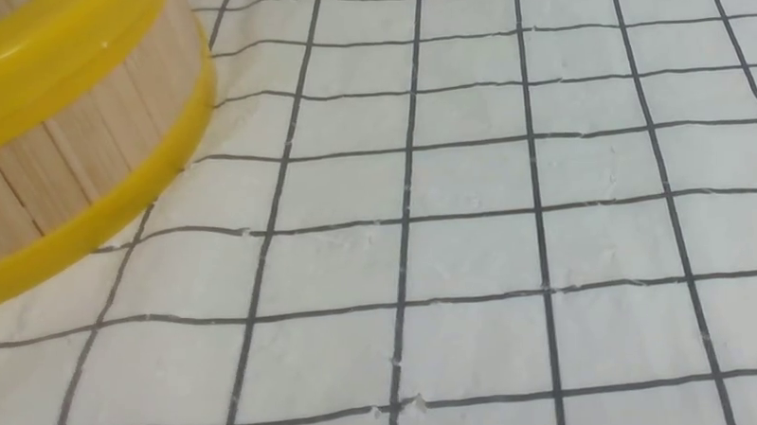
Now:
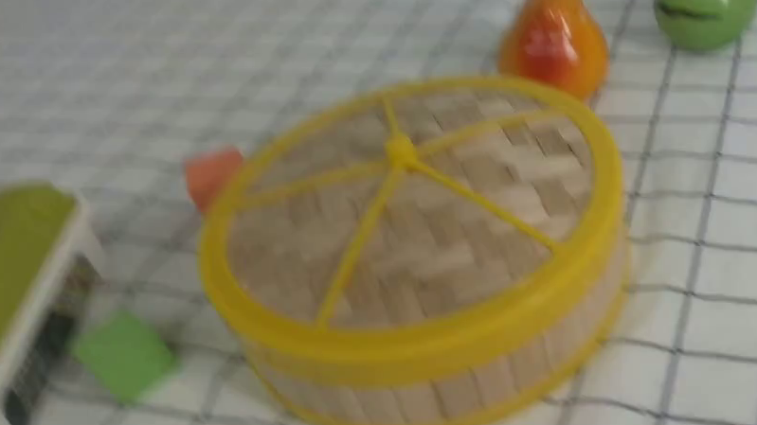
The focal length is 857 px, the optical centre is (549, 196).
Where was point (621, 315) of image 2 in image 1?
[205, 133]
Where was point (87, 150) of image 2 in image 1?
out of view
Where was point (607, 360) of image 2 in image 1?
[185, 183]
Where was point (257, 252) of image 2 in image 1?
out of view
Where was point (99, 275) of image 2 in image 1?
out of view
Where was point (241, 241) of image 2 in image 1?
out of view
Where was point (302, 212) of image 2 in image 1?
out of view
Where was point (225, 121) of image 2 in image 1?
out of view
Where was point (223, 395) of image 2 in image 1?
out of view
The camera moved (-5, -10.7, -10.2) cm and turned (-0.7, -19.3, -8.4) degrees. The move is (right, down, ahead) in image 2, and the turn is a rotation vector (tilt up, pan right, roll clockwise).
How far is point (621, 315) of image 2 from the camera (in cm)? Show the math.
In image 1: (205, 133)
Lens distortion: small
Without the rotation = (205, 133) rotated by (0.7, 19.3, 8.4) degrees = (522, 101)
Shift in y = 101 - 315 = -214 px
Pixels from centre = 101 - 196 = -95 px
Depth = (focal length * move down - pixels from centre * move ahead) / shift = (857 * (-10.7) - (-95) * (-10.2)) / (-214) = (-9169.9 - 969) / (-214) = -10138.9 / (-214) = 47.4 cm
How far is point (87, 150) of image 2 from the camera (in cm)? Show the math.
In image 1: out of view, so can't triangulate
Depth by eye: about 68.7 cm
